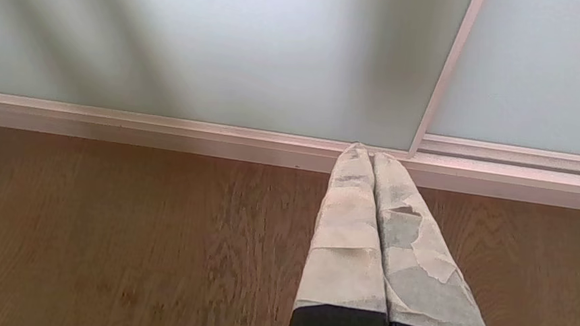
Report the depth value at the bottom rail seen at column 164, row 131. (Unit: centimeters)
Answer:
~78.9 centimeters
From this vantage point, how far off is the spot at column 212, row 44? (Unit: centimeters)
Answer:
~57.4 centimeters
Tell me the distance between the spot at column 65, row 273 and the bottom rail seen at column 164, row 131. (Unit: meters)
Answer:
~0.285 meters
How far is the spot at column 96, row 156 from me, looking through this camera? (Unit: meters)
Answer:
~0.828 meters
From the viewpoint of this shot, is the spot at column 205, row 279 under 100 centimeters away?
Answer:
yes
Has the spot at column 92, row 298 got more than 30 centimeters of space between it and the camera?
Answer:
yes
